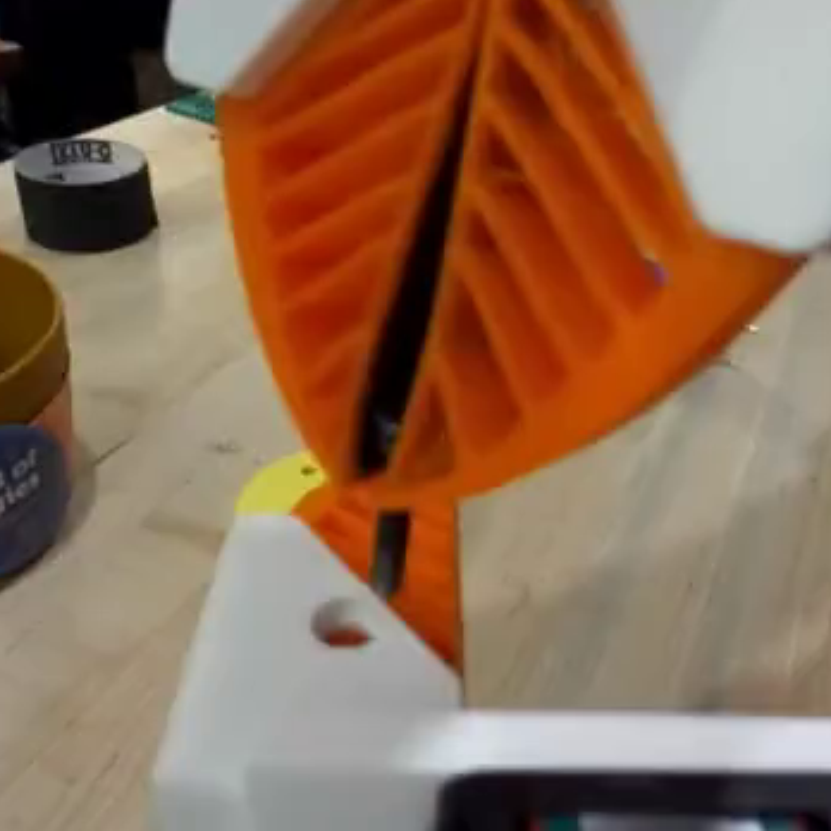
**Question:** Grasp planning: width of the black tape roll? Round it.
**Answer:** about 9 cm

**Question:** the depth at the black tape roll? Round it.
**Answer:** about 57 cm

